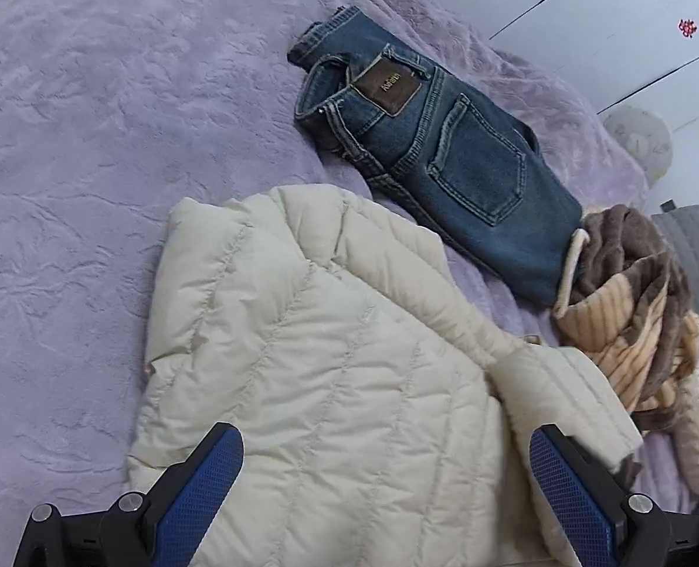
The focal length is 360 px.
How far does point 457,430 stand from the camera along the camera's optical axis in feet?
0.673

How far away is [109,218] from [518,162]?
40.1 centimetres

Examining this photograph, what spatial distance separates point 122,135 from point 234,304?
14.7cm

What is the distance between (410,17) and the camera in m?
0.586

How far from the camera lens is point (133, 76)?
201 millimetres

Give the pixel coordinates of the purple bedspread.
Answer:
(60, 159)

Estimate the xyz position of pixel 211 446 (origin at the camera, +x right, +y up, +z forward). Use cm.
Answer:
(-4.1, -4.6, 9.2)

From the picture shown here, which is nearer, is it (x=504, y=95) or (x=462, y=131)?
(x=462, y=131)

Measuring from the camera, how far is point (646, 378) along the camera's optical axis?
1.164ft

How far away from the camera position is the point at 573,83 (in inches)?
58.09

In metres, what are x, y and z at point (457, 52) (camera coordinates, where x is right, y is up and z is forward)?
(0.208, 0.495, 0.623)

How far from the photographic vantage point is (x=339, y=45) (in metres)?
0.350

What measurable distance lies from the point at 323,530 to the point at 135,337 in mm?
130

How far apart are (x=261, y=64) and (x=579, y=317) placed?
47.2 cm

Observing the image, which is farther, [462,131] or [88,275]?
[462,131]

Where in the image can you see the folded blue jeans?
(458, 159)

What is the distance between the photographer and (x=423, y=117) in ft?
1.019

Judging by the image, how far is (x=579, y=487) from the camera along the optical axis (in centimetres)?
6.5

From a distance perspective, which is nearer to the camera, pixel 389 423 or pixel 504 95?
pixel 389 423
